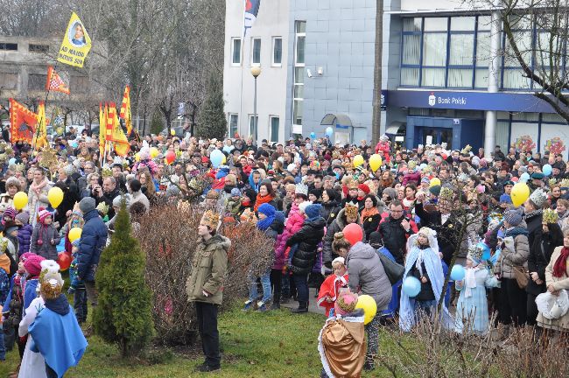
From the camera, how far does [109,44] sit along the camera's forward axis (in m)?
53.9

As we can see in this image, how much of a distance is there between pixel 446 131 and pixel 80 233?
27012mm

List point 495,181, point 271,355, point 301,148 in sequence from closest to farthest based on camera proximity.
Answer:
point 271,355 → point 495,181 → point 301,148

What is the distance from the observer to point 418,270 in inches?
484

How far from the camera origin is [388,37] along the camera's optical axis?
131 feet

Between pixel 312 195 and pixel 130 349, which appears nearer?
pixel 130 349

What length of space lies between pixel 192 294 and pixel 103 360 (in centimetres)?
159

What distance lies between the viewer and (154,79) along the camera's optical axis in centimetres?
5256

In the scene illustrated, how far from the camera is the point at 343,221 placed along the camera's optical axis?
13.6m

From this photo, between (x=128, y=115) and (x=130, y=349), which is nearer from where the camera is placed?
(x=130, y=349)

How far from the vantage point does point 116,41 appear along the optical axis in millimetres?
53500

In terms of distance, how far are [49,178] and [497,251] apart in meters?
11.8

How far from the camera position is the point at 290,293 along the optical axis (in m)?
15.1

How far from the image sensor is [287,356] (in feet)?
38.1

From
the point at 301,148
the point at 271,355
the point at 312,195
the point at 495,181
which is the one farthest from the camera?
the point at 301,148

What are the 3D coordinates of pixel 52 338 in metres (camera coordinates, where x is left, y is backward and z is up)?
(2.31, -9.59, -1.48)

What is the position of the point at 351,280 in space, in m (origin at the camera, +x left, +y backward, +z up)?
(-0.76, -10.91, -1.03)

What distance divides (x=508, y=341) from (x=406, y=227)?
18.7ft

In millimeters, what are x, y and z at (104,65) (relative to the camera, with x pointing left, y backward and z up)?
(9830, -52750, 6769)

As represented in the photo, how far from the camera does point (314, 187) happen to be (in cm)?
1723

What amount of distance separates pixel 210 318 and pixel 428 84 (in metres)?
30.8

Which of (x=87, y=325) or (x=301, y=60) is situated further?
(x=301, y=60)

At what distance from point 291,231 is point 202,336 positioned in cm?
375
